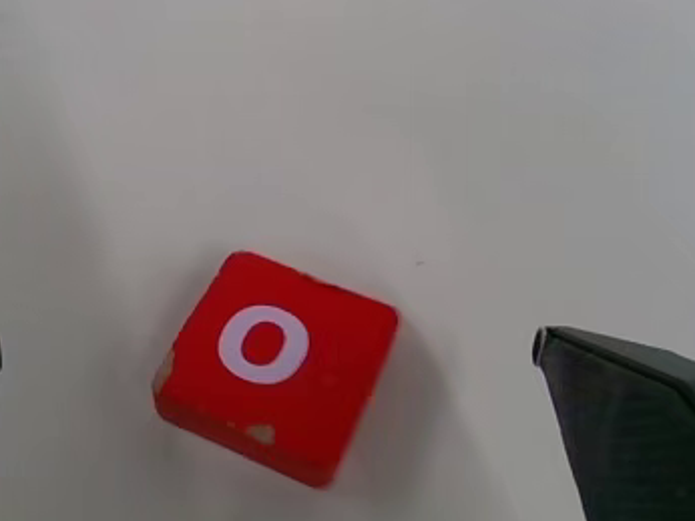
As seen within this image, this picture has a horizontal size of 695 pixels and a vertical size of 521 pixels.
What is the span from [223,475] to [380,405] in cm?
2.8

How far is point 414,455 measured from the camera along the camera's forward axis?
124 mm

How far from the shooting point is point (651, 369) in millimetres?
83

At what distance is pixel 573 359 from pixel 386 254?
0.052 meters

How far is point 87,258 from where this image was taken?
0.453 feet

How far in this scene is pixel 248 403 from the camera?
114 millimetres

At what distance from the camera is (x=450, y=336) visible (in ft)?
0.444

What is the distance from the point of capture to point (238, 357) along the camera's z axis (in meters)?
0.118

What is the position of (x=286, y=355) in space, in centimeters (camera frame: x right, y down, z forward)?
(-0.9, 1.4, 11.9)

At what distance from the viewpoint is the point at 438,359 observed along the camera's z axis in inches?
5.24

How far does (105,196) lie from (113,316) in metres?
0.027

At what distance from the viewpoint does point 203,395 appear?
114 millimetres

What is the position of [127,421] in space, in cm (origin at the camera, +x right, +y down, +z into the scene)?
(-3.5, 2.6, 12.2)

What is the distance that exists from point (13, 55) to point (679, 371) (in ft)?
0.473

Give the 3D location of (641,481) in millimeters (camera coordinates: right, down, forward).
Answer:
(29, 22, 83)

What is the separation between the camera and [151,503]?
0.116 meters

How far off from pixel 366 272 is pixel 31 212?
0.207 ft
